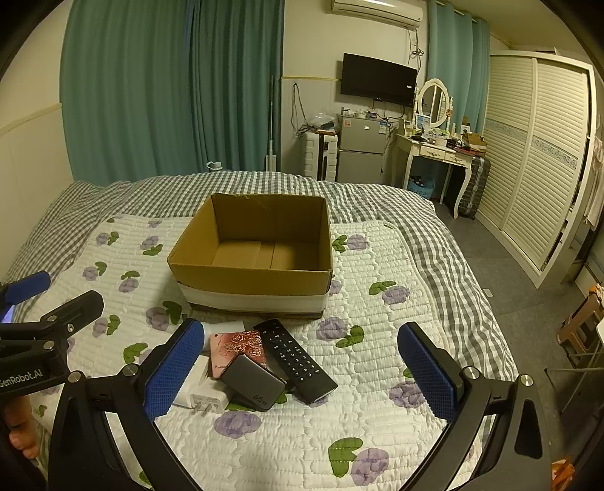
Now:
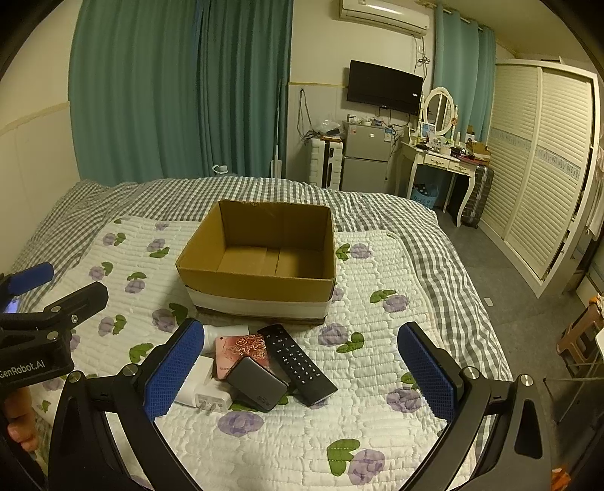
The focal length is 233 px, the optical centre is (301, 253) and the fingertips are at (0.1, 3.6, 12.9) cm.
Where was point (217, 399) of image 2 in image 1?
[212, 399]
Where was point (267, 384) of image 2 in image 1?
[264, 382]
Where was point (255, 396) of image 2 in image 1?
[251, 395]
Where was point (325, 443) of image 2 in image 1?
[326, 443]
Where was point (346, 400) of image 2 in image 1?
[347, 397]
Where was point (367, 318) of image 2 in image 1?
[367, 311]
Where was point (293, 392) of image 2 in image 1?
[292, 390]
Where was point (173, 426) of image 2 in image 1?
[168, 428]
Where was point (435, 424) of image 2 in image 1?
[439, 419]
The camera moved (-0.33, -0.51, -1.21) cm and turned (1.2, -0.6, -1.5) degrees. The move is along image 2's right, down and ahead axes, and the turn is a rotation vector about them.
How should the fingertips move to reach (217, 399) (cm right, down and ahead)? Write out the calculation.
Match in image 1: (212, 399)
Lens distortion: too large to triangulate
Depth ~ 21.5 cm
Right of the camera ~ -9.6 cm
Down from the camera ~ 16.6 cm
From the fingertips = (right, down, depth) - fingertips = (-9.6, 16.6, 21.5) - (0.1, 3.6, 12.9) = (-9.7, 13.0, 8.6) cm
Between the fingers? no
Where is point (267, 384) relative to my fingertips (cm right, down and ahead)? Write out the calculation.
Match in image 1: (264, 382)
Lens distortion: too large to triangulate
Depth ~ 23.2 cm
Right of the camera ~ -3.9 cm
Down from the camera ~ 14.8 cm
From the fingertips = (right, down, depth) - fingertips = (-3.9, 14.8, 23.2) - (0.1, 3.6, 12.9) = (-4.0, 11.2, 10.3) cm
Between the fingers? no
